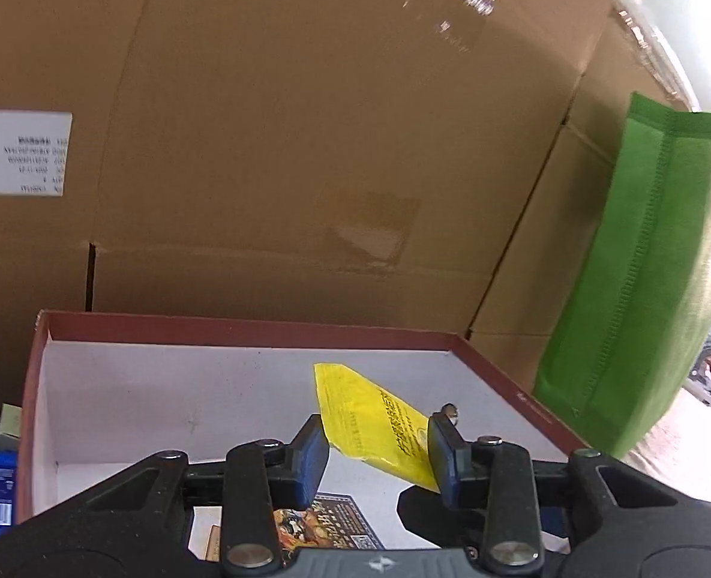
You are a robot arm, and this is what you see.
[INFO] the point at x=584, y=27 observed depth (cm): 29.2
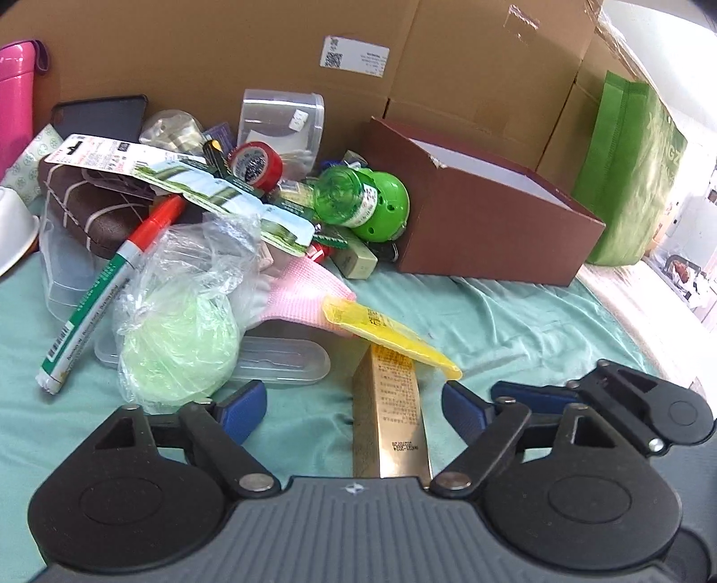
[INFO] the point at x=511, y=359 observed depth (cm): 24.2
